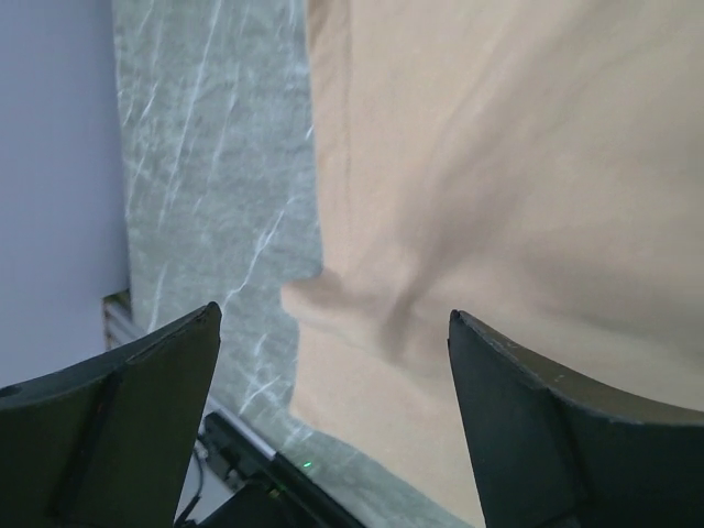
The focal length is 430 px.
Q1. how far ahead of the gripper tips is the cloth at 509,151 along its axis
[A] 5.7 inches
[B] 0.6 inches
[C] 1.3 inches
[D] 2.8 inches
A1. [D] 2.8 inches

Q2. How far left/right must the TCP travel to sit in line with the cloth at 509,151?
[A] 2.8 inches left
[B] 2.8 inches right
A2. [B] 2.8 inches right

